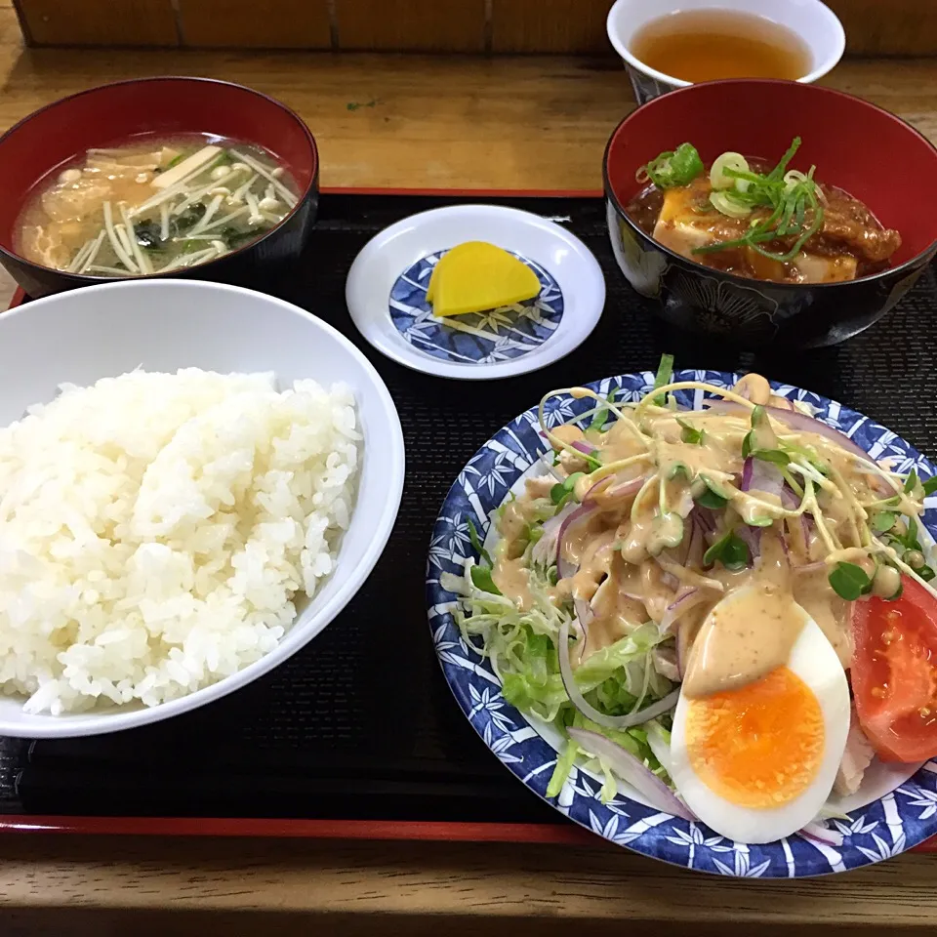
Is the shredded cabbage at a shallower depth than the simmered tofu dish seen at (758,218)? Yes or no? yes
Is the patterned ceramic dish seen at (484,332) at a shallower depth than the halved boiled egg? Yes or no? no
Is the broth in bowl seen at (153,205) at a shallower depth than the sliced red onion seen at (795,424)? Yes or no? no
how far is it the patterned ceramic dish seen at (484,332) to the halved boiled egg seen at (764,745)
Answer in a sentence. That's roughly 7.3in.
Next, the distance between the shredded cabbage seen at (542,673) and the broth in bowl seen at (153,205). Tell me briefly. roughly 9.2in
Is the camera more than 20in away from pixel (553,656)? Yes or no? no
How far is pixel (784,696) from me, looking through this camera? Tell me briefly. Depth: 12.6in.
